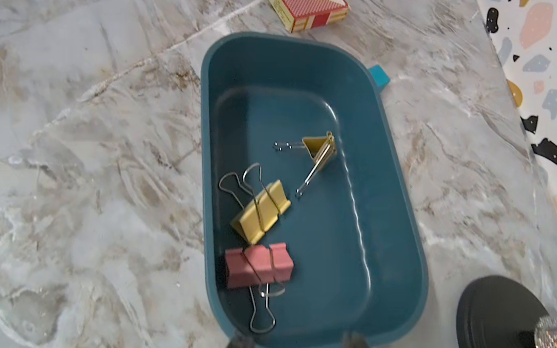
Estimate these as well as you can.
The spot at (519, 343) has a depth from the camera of 309 mm.
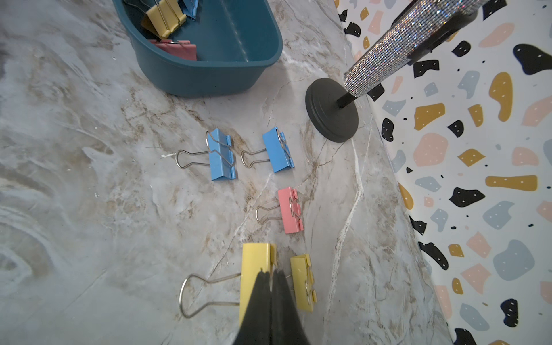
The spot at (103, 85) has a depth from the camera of 191 mm.
